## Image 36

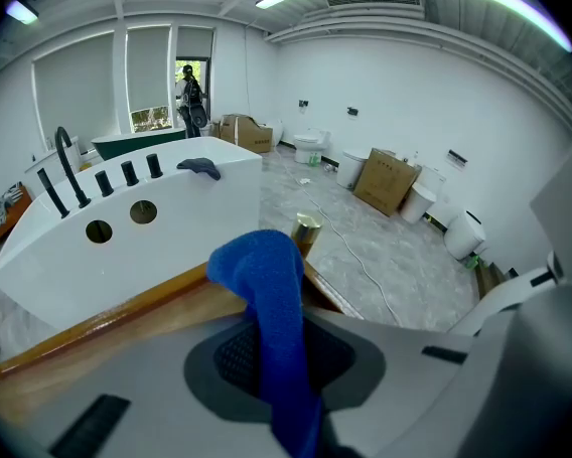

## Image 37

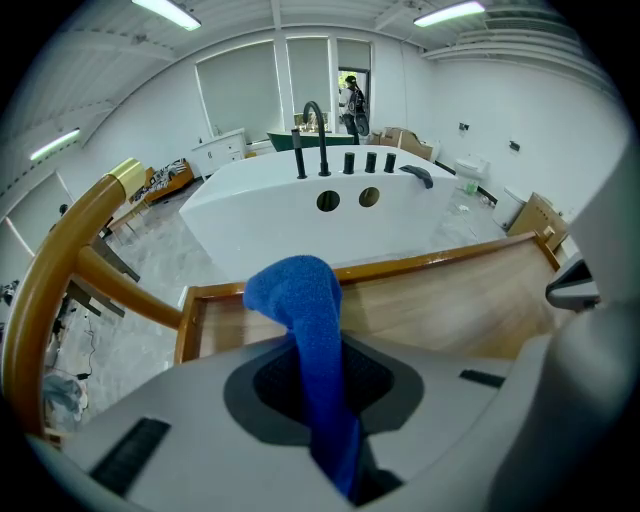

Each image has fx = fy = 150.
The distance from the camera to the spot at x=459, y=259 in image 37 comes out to 14.2 cm.
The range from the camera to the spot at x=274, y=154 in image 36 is 283.5 cm.
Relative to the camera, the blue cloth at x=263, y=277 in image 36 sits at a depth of 8.5 cm.
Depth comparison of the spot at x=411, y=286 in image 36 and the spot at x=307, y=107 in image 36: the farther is the spot at x=307, y=107 in image 36.
